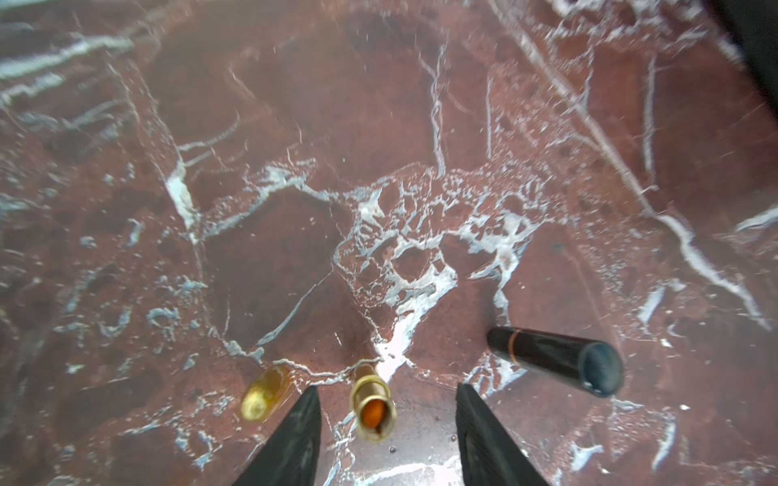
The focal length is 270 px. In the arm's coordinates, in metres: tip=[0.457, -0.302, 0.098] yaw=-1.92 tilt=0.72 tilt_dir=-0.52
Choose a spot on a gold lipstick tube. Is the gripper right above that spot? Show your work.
Gold lipstick tube: at (372, 410)
Spot straight below the gripper: (369, 359)
Gap right in the image ~ -0.003 m
Gap up in the image ~ -0.012 m
Image right, in the arm's axes = (cos(yaw), sin(yaw)) = (cos(-1.92), sin(-1.92)) = (-0.342, -0.940)
Image up, in the arm's axes = (-sin(yaw), cos(yaw)) = (0.940, -0.342)
Move = gap right * image right + gap up * image up = -0.003 * (-0.342, -0.940) + (-0.012) * (0.940, -0.342) = (-0.010, 0.007) m
Target = tip + move = (0.457, -0.302) + (-0.010, 0.007) = (0.447, -0.295) m
Length of the move = sqrt((-0.010)**2 + 0.007**2) = 0.012 m
Lined up (within 0.02 m)? 0.012 < 0.02, so yes
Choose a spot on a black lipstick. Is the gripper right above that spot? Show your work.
Black lipstick: at (555, 362)
Spot straight below the gripper: (369, 359)
Gap right in the image ~ 0.077 m
Gap up in the image ~ 0.007 m
Image right, in the arm's axes = (cos(yaw), sin(yaw)) = (cos(-1.92), sin(-1.92)) = (-0.342, -0.940)
Image up, in the arm's axes = (-sin(yaw), cos(yaw)) = (0.940, -0.342)
Move = gap right * image right + gap up * image up = 0.077 * (-0.342, -0.940) + 0.007 * (0.940, -0.342) = (-0.020, -0.075) m
Target = tip + move = (0.457, -0.302) + (-0.020, -0.075) = (0.437, -0.377) m
Length of the move = sqrt((-0.020)**2 + (-0.075)**2) = 0.078 m
Lined up (within 0.02 m)? 0.078 >= 0.02, so no
